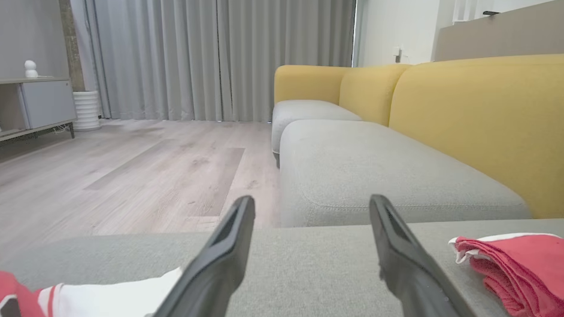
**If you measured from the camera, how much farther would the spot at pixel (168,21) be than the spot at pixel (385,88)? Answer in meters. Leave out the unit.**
1.8

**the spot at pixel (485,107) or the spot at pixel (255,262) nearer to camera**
spot at pixel (255,262)

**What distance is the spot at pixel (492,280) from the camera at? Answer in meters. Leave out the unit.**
0.3

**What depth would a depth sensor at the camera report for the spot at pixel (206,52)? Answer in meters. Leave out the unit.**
3.5

